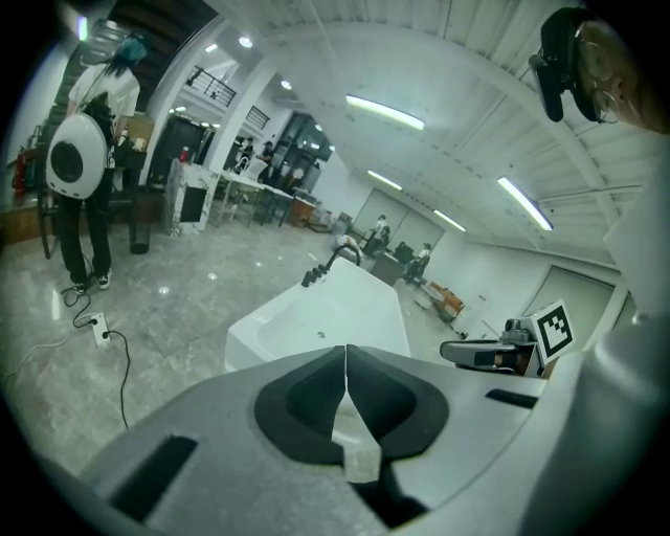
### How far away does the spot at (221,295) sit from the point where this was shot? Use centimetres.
111.7 cm

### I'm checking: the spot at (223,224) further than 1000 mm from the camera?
Yes

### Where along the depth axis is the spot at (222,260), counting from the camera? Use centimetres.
149.1 cm

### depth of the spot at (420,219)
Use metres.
5.038 m

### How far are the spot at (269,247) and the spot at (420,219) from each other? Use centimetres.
494.4 cm

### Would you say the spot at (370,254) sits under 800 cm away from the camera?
Yes

